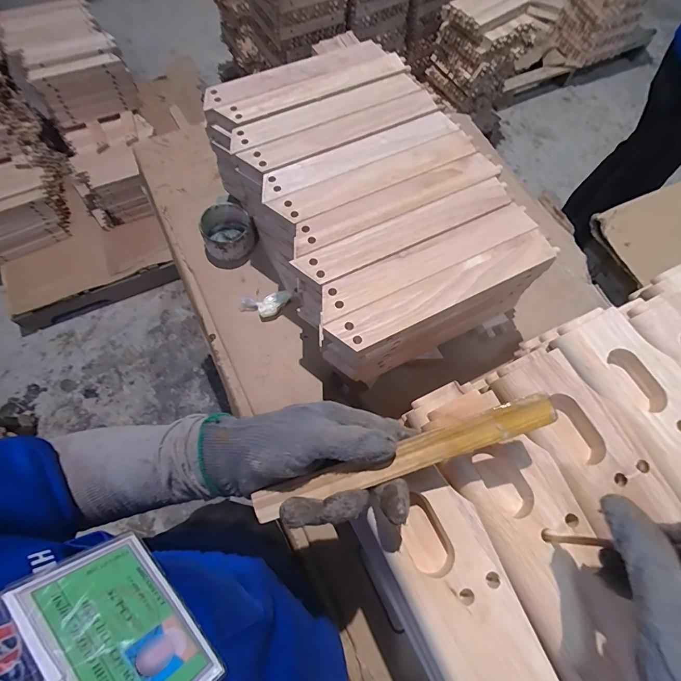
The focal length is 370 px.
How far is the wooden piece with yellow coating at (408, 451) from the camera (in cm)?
25.6
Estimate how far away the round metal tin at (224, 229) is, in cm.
62.4
